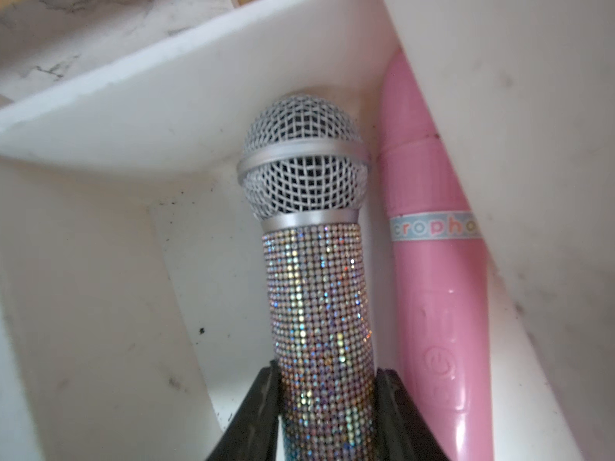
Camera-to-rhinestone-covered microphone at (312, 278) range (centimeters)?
8.1cm.
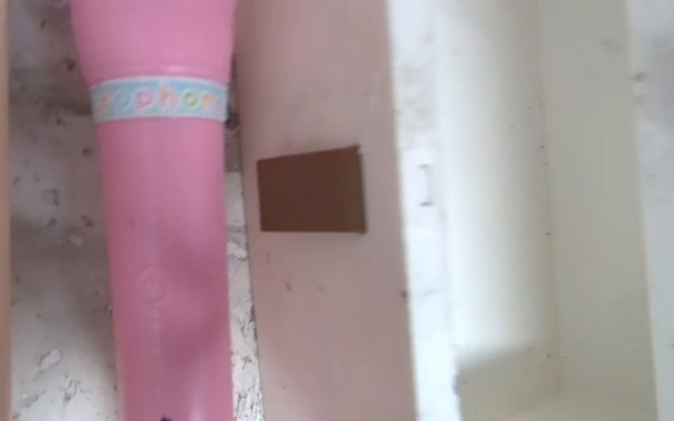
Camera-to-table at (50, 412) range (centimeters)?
11.9cm.
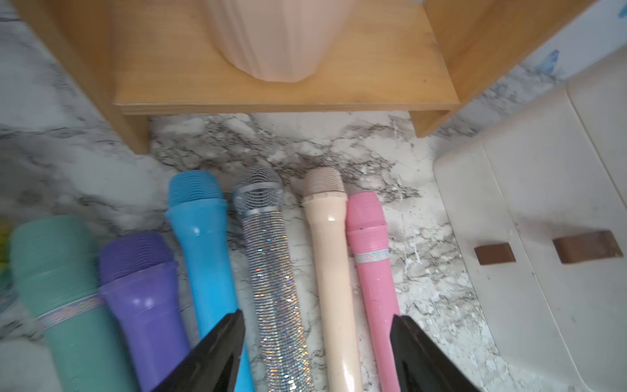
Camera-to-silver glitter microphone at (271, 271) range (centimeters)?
19.6cm.
